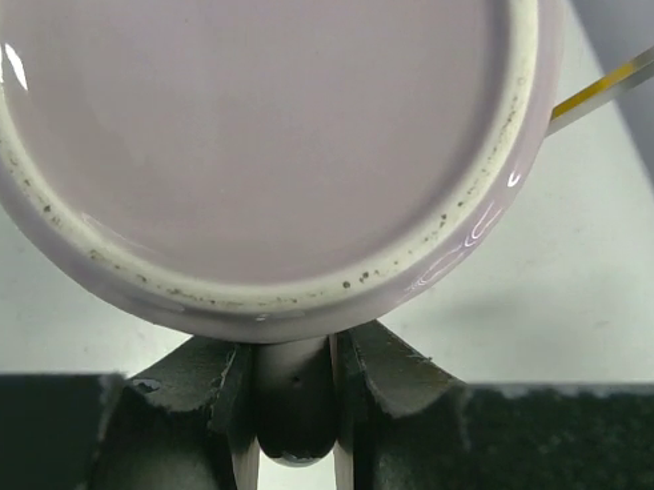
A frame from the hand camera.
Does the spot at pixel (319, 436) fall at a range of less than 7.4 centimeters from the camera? no
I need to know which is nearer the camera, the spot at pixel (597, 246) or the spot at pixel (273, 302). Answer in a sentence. Of the spot at pixel (597, 246) and the spot at pixel (273, 302), nearest the camera position is the spot at pixel (273, 302).
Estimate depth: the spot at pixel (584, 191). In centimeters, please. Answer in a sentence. The scene depth at the spot at pixel (584, 191) is 56.8 centimeters.
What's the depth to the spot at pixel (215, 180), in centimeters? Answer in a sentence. The z-distance from the camera to the spot at pixel (215, 180) is 8.4 centimeters.
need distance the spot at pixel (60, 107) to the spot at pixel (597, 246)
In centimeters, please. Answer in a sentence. The segment joining the spot at pixel (60, 107) and the spot at pixel (597, 246) has a length of 56.5 centimeters.
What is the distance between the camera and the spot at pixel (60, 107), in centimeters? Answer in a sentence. The spot at pixel (60, 107) appears at a camera distance of 8.2 centimeters.
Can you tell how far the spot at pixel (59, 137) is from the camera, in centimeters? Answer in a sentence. The camera sees the spot at pixel (59, 137) at a depth of 8.2 centimeters.
